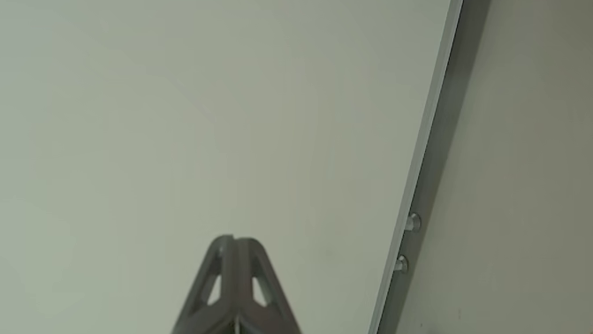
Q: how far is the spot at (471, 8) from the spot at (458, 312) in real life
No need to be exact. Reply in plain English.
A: Best guess: 48 cm.
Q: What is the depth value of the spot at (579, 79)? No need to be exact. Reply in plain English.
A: Approximately 56 cm.
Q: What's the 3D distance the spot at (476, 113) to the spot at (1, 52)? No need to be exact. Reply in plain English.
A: Around 71 cm, point to point.
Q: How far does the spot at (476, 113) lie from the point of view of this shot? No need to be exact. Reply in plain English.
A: I'd say 74 cm.
